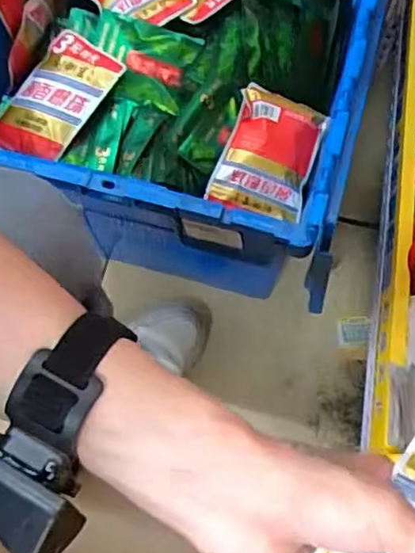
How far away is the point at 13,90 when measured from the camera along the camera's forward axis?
0.688 metres

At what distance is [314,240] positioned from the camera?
0.544m

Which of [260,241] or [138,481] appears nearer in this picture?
[138,481]

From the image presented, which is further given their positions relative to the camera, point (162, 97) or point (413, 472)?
point (162, 97)

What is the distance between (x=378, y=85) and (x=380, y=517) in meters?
0.835

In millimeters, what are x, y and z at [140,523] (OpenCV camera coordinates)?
(-85, 316, 811)

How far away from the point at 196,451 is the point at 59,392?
66mm

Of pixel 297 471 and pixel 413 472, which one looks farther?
pixel 413 472

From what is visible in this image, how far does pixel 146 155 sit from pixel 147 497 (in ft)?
1.385

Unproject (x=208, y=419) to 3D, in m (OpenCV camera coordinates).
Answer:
(0.001, 0.063, 0.275)

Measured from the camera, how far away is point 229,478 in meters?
0.266

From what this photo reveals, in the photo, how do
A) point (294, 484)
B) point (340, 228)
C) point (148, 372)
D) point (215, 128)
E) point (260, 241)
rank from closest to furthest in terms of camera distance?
1. point (294, 484)
2. point (148, 372)
3. point (260, 241)
4. point (215, 128)
5. point (340, 228)

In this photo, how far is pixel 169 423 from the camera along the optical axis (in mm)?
275

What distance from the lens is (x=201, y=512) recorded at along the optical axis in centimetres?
27.1

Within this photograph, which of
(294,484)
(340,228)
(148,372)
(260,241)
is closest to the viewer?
(294,484)

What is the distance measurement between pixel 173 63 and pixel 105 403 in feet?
1.642

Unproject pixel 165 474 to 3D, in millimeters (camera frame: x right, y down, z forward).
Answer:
(-18, 86, 274)

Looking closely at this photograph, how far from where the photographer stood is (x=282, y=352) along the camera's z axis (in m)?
0.906

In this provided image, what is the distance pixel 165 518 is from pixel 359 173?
759 mm

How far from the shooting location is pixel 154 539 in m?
0.805

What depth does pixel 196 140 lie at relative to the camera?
62.5cm

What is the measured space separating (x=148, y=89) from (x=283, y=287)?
1.179 ft

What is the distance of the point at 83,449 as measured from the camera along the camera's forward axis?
284mm
